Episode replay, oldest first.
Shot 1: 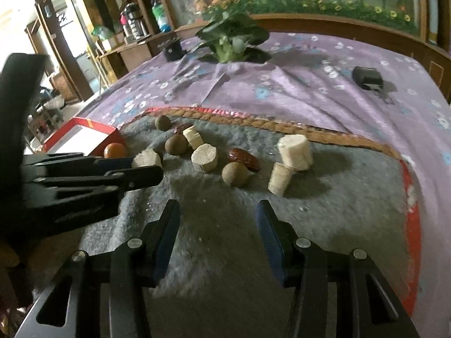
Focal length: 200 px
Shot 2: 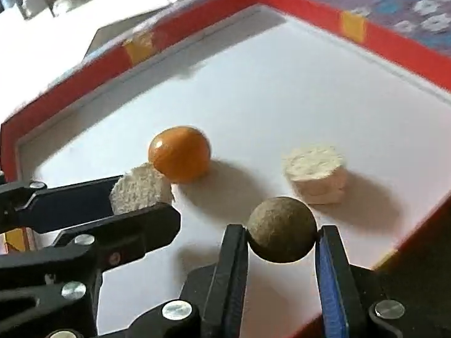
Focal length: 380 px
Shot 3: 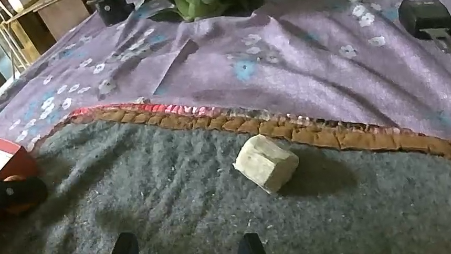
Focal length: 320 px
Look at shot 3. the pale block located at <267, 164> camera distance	17 centimeters.
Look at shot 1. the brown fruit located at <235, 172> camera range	17 centimeters.
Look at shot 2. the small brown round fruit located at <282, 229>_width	2 centimeters.
